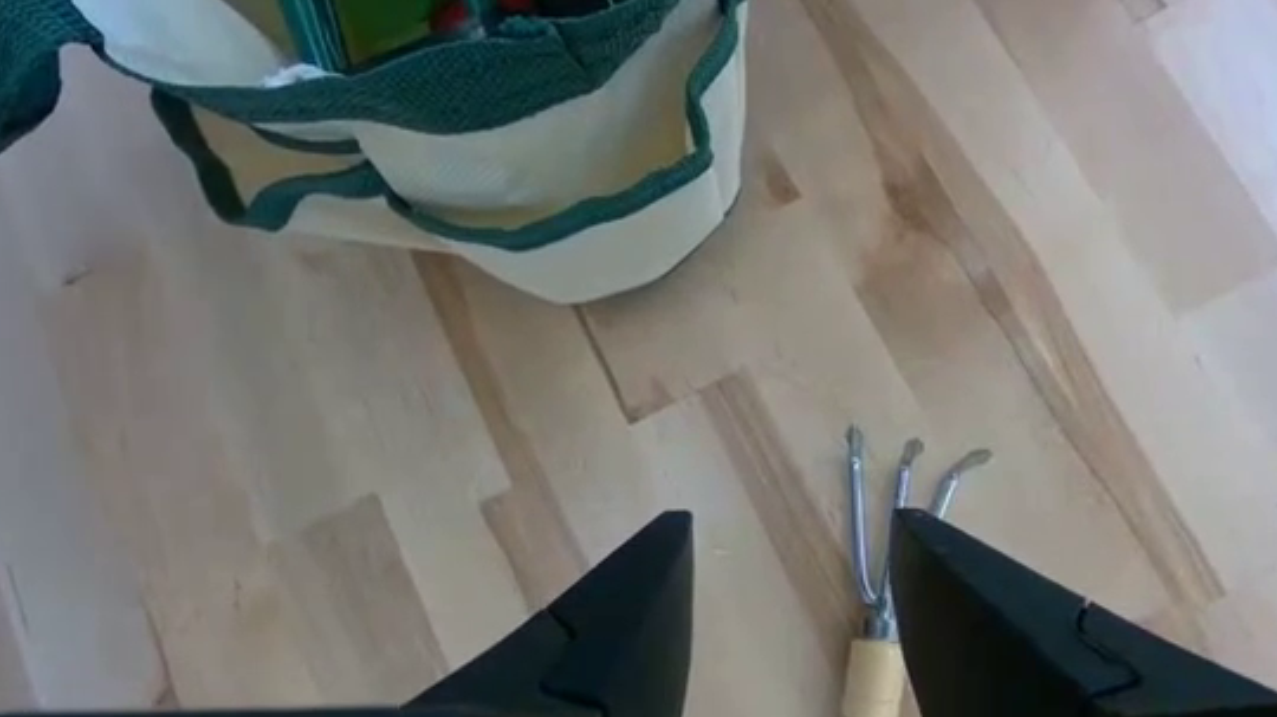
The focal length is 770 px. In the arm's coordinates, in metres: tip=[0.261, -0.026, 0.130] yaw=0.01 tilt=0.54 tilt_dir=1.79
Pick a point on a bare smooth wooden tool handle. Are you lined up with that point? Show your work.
Bare smooth wooden tool handle: at (876, 673)
Where the gripper would land: (817, 553)
Offset right in the picture ~ 0.017 m
Offset up in the picture ~ -0.035 m
Picture right, in the arm's axes = (cos(yaw), sin(yaw)) = (cos(0.01), sin(0.01)) = (1.000, 0.010)
Picture up, in the arm's axes = (-sin(yaw), cos(yaw)) = (-0.010, 1.000)
Move = offset right * picture right + offset up * picture up = 0.017 * (1.000, 0.010) + (-0.035) * (-0.010, 1.000) = (0.017, -0.035) m
Target = tip + move = (0.261, -0.026) + (0.017, -0.035) = (0.278, -0.061) m
Length of the move = sqrt(0.017**2 + (-0.035)**2) = 0.039 m
Lined up (within 0.02 m)? 0.039 >= 0.02, so no
